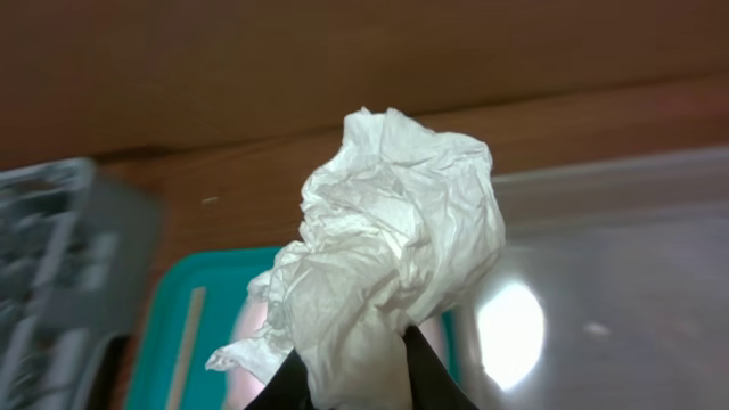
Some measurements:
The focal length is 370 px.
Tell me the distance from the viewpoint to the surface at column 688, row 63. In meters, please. Looks like 0.362m.
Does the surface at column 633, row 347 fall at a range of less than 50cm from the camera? Yes
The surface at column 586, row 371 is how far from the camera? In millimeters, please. Roughly 276mm from the viewpoint.
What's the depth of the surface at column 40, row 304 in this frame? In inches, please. Approximately 12.4in.
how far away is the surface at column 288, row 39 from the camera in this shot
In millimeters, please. Somewhere near 336mm.
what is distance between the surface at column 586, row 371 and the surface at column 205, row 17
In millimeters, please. ~419mm
